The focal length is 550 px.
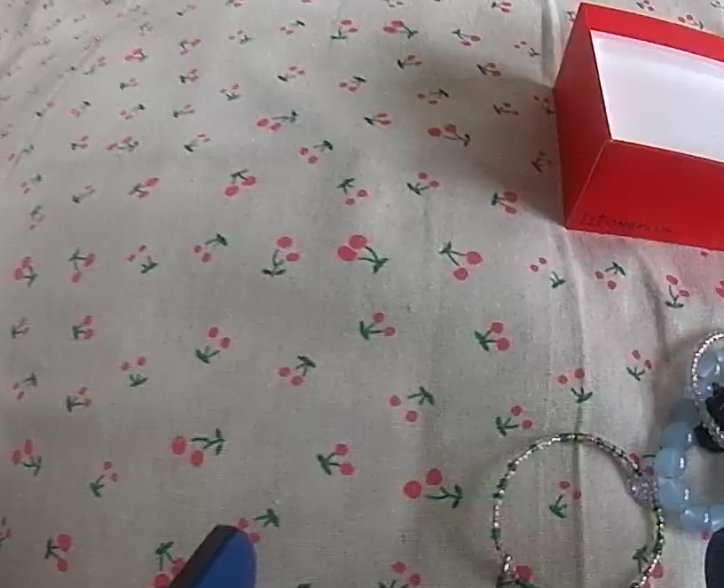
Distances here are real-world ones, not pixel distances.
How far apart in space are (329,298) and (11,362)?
0.467 ft

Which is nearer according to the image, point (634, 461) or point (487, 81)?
point (634, 461)

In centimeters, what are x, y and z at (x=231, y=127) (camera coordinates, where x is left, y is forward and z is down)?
(6.4, 24.7, -7.9)

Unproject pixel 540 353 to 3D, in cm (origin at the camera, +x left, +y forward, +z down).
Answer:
(-6.2, 18.2, 2.0)

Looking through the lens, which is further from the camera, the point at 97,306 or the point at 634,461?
the point at 97,306

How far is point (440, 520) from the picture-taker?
0.16 m

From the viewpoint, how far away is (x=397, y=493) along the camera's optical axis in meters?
0.16

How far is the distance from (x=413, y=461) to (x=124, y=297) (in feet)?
0.42

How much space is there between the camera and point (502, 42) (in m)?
0.27

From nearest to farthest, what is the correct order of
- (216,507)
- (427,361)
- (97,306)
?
(216,507)
(427,361)
(97,306)

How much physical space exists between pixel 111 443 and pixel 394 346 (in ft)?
0.35

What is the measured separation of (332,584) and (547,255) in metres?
0.14

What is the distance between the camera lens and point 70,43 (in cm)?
33.0

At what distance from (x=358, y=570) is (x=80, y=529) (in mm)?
100

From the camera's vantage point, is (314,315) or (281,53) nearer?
(314,315)

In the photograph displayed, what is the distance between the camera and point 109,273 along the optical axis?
0.689 feet

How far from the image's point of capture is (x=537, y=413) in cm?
17.3

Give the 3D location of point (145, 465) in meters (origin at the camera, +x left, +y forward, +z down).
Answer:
(0.076, 0.171, 0.054)

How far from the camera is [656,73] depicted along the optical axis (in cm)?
21.2

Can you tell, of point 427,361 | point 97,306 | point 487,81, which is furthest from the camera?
point 487,81

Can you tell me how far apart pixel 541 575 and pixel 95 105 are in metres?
0.32

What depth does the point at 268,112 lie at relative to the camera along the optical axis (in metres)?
0.25

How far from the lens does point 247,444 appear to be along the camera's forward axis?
0.17m
